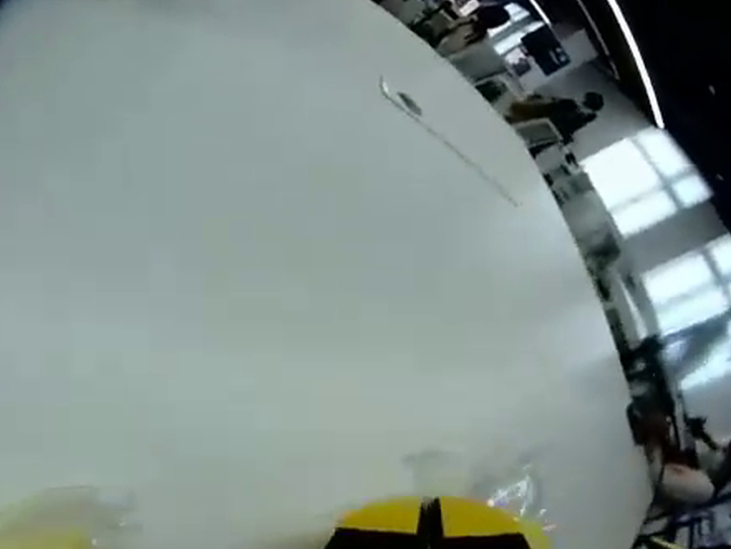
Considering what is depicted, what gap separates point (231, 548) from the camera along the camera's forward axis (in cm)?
8.5

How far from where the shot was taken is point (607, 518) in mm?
267

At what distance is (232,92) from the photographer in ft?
0.643

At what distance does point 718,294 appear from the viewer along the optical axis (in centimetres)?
243.0

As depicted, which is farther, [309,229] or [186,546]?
[309,229]

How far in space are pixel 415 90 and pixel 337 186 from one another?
322 millimetres

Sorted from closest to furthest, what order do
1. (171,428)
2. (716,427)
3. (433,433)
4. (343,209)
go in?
1. (171,428)
2. (433,433)
3. (343,209)
4. (716,427)

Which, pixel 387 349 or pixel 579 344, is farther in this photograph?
pixel 579 344

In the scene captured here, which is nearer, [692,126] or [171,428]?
[171,428]

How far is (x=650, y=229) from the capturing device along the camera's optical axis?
3275 mm

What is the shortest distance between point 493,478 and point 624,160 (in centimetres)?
524.9

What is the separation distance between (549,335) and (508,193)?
25.8 centimetres

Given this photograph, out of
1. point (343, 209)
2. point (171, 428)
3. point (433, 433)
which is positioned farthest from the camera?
point (343, 209)

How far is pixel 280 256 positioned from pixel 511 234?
34.8 cm

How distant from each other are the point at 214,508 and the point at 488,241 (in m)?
0.339

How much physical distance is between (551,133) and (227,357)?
2966mm

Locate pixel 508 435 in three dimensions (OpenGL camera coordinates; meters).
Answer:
(0.099, -0.114, -0.216)

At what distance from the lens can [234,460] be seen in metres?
0.105

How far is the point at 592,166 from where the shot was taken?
4046 millimetres

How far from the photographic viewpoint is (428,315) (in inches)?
8.66

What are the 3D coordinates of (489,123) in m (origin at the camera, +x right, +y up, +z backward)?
(0.276, 0.371, -0.748)

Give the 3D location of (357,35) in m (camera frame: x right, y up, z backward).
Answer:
(-0.030, 0.346, -0.423)

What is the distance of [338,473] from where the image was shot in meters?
0.127
